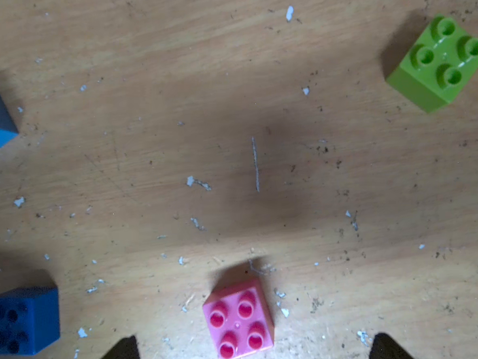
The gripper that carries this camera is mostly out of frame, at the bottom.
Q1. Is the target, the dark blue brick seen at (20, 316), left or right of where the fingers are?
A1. Left

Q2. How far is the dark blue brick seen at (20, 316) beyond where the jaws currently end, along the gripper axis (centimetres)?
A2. 4.9 cm

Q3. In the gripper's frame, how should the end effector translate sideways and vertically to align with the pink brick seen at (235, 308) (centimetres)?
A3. Left by 0.6 cm / down by 2.8 cm

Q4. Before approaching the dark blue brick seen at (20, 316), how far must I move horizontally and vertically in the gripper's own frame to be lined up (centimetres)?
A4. Left by 13.3 cm / down by 4.2 cm

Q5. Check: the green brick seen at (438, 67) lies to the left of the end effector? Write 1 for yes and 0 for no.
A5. 0

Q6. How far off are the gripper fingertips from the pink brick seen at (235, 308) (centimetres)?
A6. 5.1 cm

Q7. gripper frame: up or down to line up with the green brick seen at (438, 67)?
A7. Up

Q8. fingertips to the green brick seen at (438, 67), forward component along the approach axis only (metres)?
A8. 0.089 m

